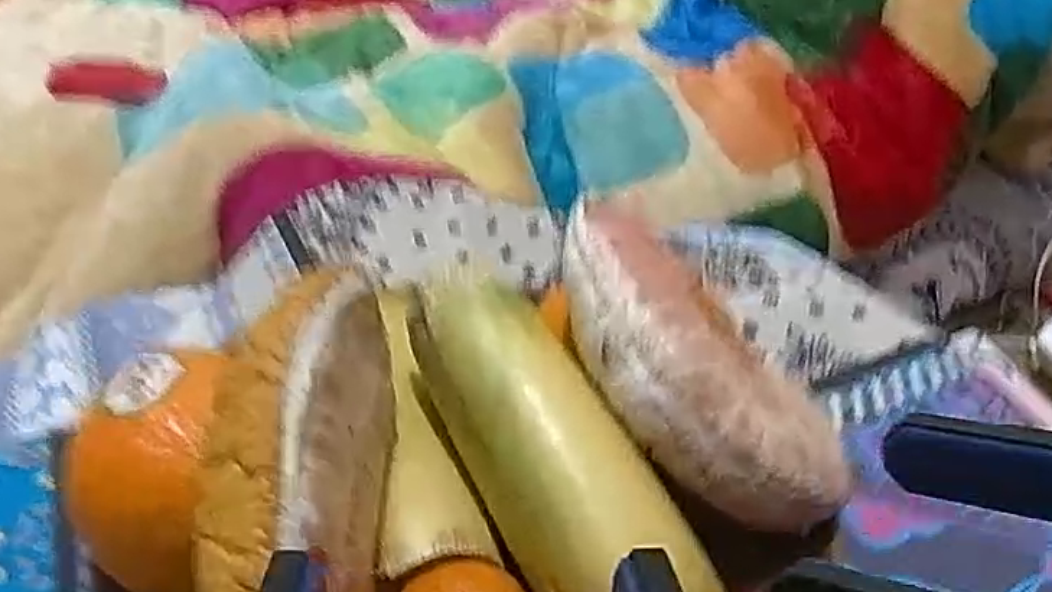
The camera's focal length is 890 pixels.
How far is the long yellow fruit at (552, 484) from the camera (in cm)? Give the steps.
True size ≈ 3.5 cm
Opposite edges: (494, 520), (630, 438)
Size in the image = √((630 − 494)² + (520 − 438)²) = 159 px
Distance = focal length × true size ÷ size in the image = 890 × 3.5 ÷ 159 = 19.6 cm
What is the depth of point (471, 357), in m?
0.207
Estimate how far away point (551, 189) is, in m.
0.532
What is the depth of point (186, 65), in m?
0.513
